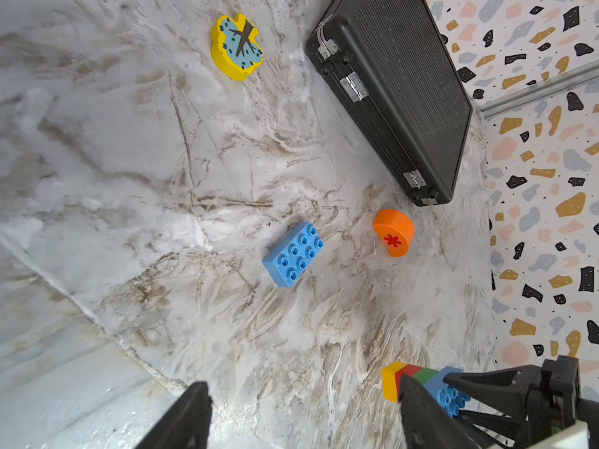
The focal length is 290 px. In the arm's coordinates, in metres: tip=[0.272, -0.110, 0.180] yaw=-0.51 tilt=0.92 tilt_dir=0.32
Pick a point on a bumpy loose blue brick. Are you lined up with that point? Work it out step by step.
Bumpy loose blue brick: at (294, 255)
Spot straight below the gripper: (157, 329)
Gap right in the image ≈ 0.112 m
Gap up in the image ≈ 0.056 m
Image right, in the arm's axes = (cos(yaw), sin(yaw)) = (cos(-0.51), sin(-0.51)) = (0.873, -0.488)
Image up, in the arm's axes = (-sin(yaw), cos(yaw)) = (0.488, 0.873)
Move = gap right × image right + gap up × image up = 0.112 × (0.873, -0.488) + 0.056 × (0.488, 0.873) = (0.125, -0.006) m
Target = tip + move = (0.272, -0.110) + (0.125, -0.006) = (0.397, -0.116) m
Length of the move = √(0.125² + (-0.006)²) = 0.125 m
Lined up (within 0.02 m)? 0.125 ≥ 0.02, so no
